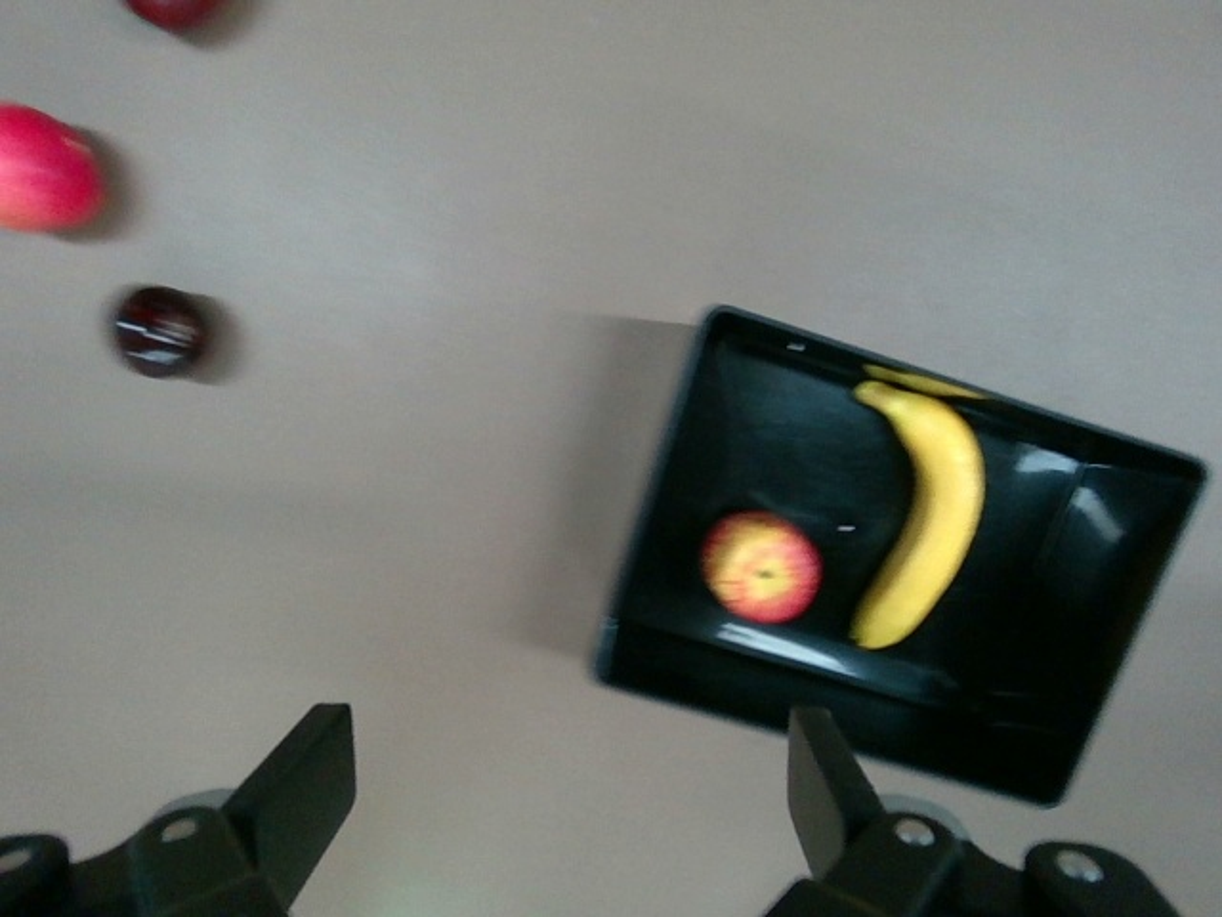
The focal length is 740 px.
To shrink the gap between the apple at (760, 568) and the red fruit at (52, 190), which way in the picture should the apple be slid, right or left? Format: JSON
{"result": "left"}

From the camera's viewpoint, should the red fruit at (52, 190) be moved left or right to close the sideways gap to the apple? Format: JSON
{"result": "right"}

